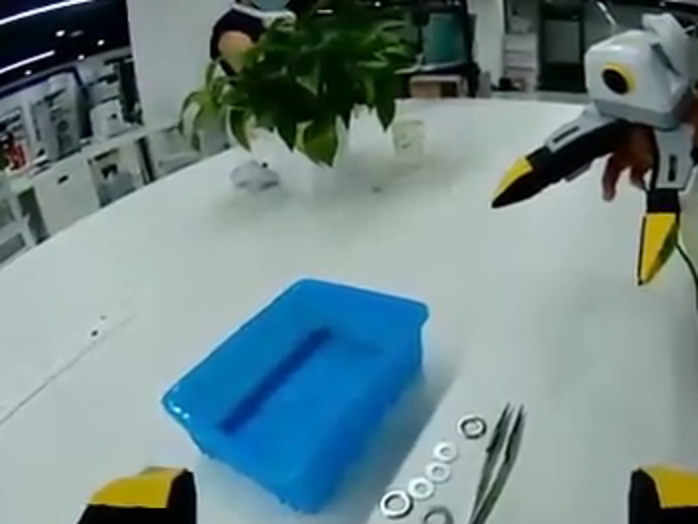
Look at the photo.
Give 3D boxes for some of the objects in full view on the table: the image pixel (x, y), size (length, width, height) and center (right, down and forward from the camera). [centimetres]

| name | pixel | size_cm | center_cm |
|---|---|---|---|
| blue plastic tray | [299, 393] | [17.1, 12.7, 5.3] | [-3.3, 8.5, 28.8] |

